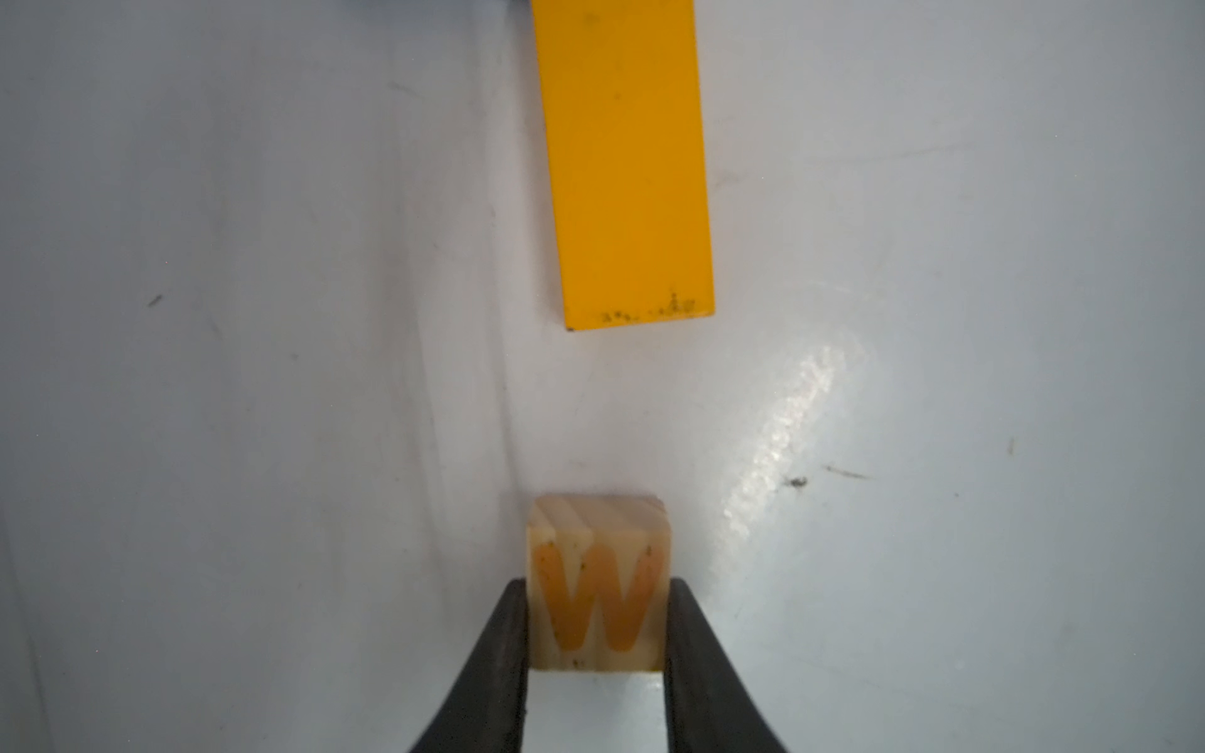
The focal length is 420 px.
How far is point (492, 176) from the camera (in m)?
0.091
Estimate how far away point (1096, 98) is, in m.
0.088
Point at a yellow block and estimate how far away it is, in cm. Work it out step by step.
Pixel: (617, 48)
Edges: (550, 165), (703, 151)
Apparent size = √((703 - 550)² + (165 - 151)²) = 154 px
True size ≈ 2.8 cm
Depth = focal length · true size / apparent size = 420 · 2.8 / 154 = 7.6 cm
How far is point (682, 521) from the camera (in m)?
0.099
